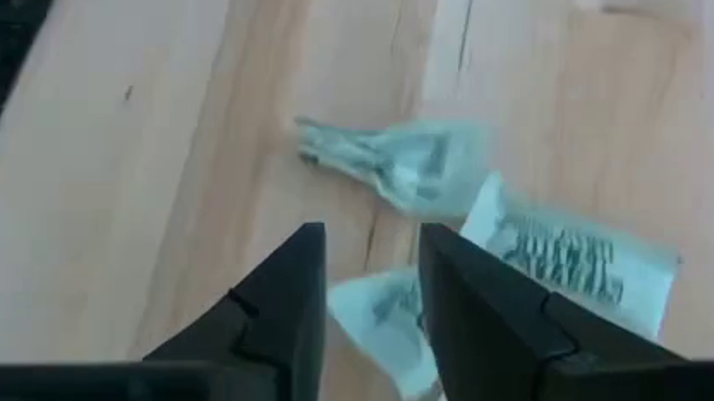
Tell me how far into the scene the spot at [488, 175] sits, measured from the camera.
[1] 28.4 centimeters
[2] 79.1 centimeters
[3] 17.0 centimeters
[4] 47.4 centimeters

[3]

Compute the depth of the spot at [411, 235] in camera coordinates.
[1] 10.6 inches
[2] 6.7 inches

[2]

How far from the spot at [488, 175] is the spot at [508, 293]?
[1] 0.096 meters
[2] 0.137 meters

[1]

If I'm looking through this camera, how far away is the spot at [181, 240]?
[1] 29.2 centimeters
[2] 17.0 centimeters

[2]

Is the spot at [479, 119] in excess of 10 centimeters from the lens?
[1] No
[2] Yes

[2]

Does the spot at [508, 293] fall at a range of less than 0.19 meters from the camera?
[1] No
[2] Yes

[2]

